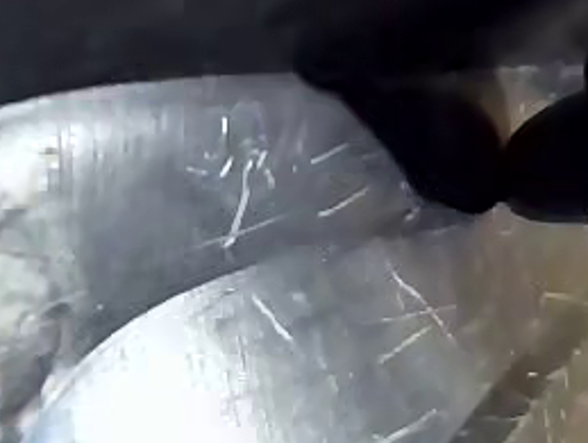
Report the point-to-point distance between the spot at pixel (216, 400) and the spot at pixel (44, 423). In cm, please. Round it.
2 cm
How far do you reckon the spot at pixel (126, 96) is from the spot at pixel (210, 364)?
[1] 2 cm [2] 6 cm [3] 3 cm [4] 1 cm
[3] 3 cm
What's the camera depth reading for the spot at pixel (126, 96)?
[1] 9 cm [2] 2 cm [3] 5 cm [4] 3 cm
[1] 9 cm
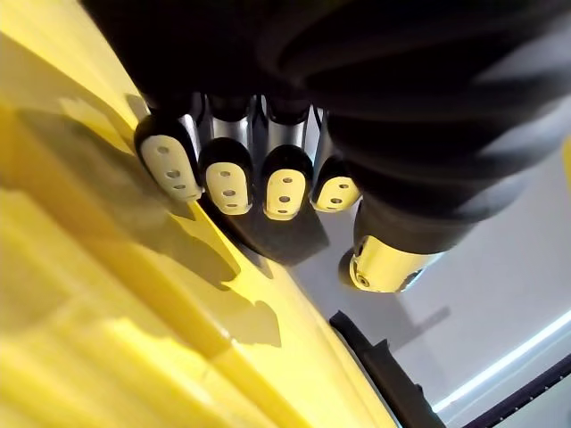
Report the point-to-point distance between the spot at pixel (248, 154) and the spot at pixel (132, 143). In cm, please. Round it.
4 cm
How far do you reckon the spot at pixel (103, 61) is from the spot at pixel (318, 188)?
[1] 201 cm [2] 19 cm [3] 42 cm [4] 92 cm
[2] 19 cm
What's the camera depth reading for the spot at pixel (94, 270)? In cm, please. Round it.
4 cm
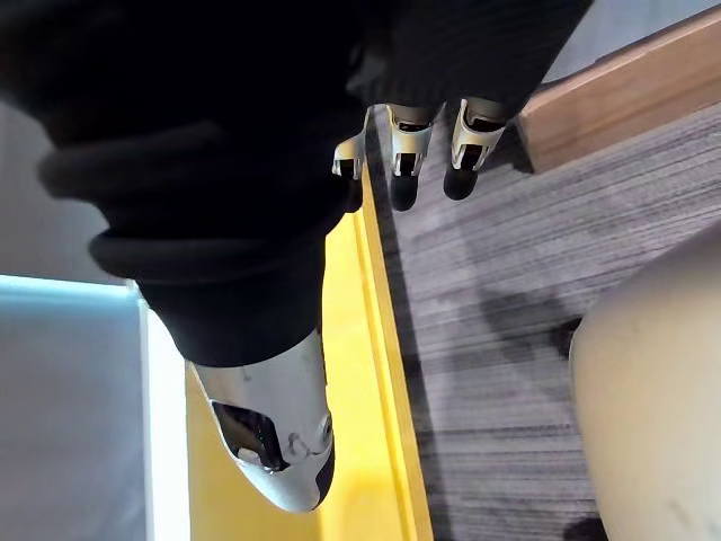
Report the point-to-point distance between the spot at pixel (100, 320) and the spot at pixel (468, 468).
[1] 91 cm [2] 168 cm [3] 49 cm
[1] 91 cm
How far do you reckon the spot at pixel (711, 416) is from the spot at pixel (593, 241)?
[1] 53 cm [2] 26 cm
[1] 53 cm
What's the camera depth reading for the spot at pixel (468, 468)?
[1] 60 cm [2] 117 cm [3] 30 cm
[1] 60 cm
